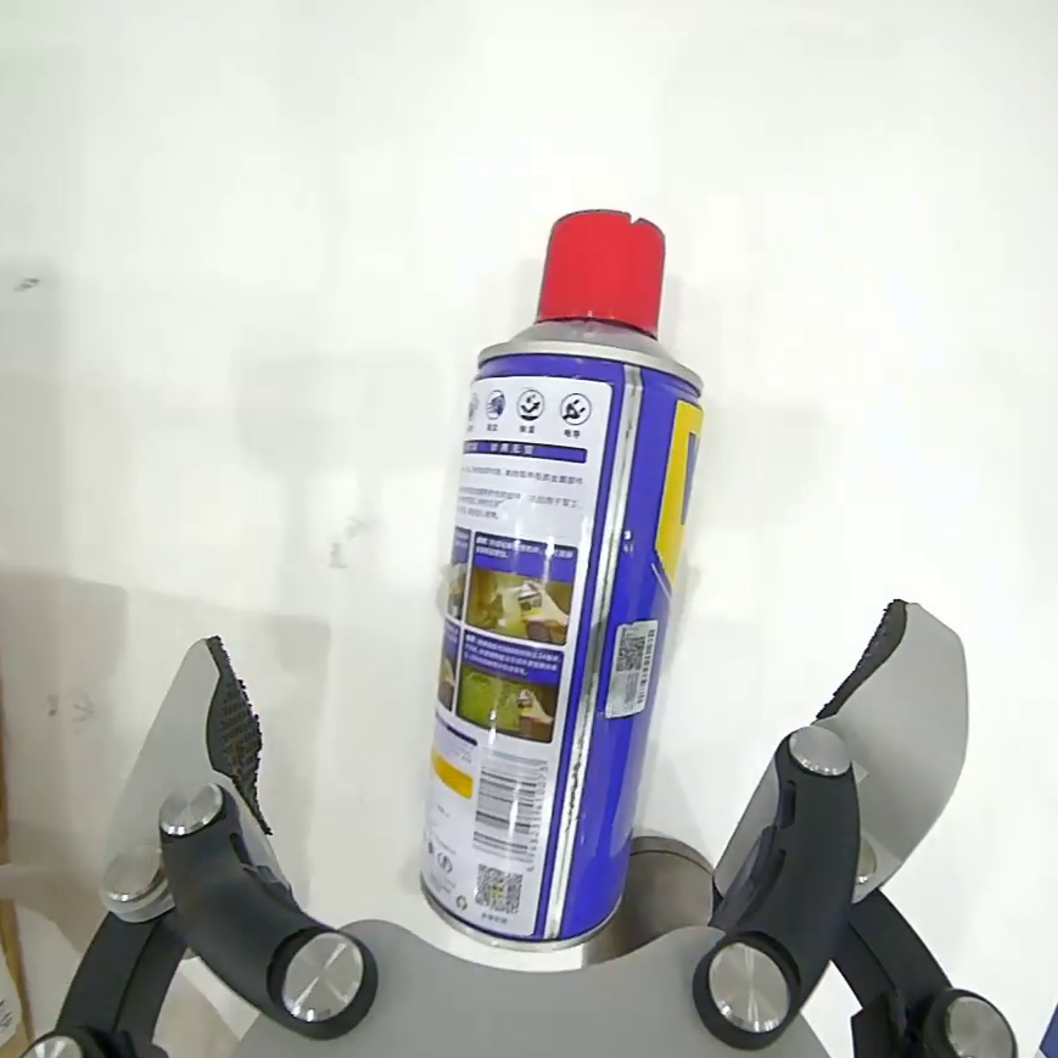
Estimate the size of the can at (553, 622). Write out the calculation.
True size ≈ 19.1 cm
Edges: (506, 944), (615, 212)
Apparent size = √((615 − 506)² + (944 − 212)²) = 740 px
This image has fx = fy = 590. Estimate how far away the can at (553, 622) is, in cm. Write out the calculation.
Distance from the camera = focal length × true size ÷ apparent size = 590 × 19.1 ÷ 740 = 15.2 cm
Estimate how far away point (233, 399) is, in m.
0.212
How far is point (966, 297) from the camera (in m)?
0.174
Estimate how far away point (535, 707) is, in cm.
14.5
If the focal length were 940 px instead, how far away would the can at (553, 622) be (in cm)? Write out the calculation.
Distance from the camera = focal length × true size ÷ apparent size = 940 × 19.1 ÷ 740 = 24.3 cm
